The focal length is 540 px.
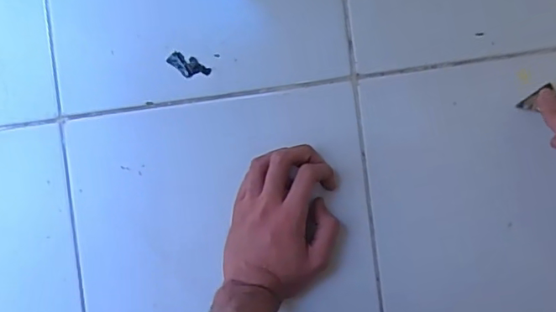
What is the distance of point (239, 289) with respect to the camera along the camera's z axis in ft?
1.52

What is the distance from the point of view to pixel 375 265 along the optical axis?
503mm

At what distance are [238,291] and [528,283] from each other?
0.26 m

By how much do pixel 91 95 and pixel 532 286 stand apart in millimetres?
459

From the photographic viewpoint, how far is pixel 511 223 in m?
0.48

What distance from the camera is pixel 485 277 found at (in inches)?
19.36

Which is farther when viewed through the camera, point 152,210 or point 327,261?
point 152,210

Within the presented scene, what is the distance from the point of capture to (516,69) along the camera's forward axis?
481 millimetres

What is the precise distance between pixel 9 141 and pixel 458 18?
1.498 feet

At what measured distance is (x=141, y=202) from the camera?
54.2 cm

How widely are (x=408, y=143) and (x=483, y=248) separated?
0.12 meters

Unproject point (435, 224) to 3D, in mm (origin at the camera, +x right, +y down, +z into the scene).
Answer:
(146, 64, 499)

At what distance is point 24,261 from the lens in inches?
21.74

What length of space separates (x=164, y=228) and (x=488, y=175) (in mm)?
315

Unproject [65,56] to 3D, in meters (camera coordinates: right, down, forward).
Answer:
(-0.215, -0.101, 0.547)

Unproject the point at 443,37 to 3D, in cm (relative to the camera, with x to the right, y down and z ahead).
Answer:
(15.0, -10.8, 48.8)

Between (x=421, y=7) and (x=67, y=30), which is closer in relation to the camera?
(x=421, y=7)

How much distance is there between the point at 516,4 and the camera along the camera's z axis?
1.569 feet

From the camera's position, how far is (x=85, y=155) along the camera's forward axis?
0.54 metres

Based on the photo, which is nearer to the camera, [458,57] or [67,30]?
[458,57]

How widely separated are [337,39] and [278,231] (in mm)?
187
